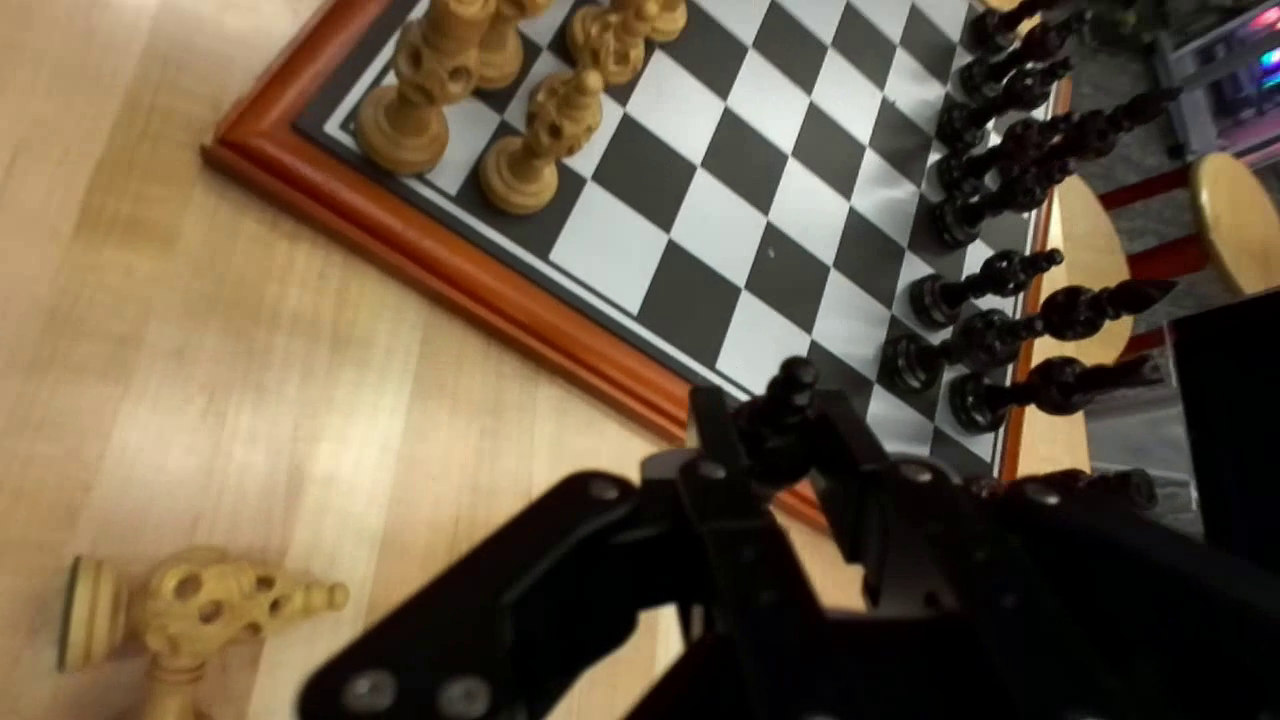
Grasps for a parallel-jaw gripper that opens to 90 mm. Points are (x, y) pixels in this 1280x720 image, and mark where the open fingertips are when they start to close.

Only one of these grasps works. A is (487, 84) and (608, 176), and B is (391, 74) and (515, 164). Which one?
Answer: A

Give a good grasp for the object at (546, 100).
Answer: [[484, 99], [595, 186]]

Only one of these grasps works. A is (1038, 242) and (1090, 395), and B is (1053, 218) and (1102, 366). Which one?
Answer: B

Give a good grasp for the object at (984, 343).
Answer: [[1012, 221], [1121, 345]]

